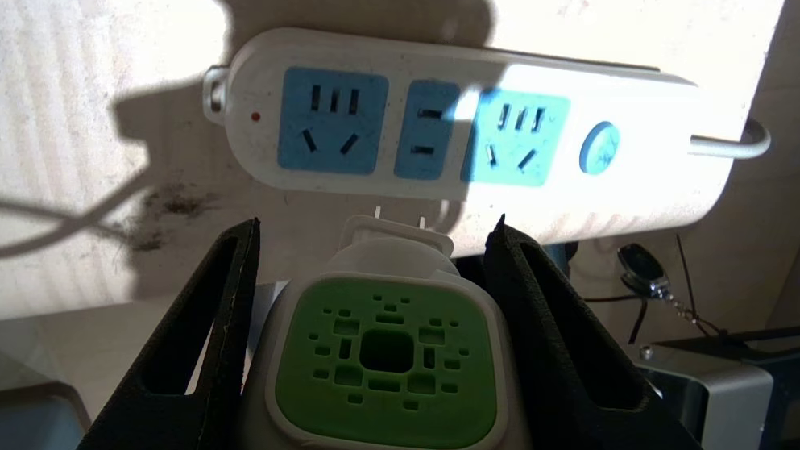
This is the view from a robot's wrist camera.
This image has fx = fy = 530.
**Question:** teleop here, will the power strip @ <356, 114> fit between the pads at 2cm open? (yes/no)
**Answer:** no

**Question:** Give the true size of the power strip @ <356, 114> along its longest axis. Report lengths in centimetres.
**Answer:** 18.4

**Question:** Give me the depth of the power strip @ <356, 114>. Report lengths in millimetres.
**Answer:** 180

